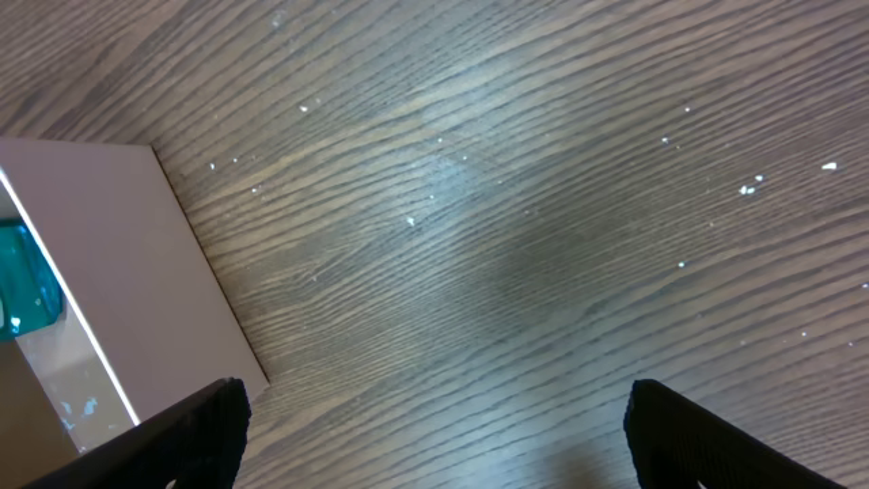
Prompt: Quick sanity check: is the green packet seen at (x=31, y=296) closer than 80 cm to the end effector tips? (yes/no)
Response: Yes

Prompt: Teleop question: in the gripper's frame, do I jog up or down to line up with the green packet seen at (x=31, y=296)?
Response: Down

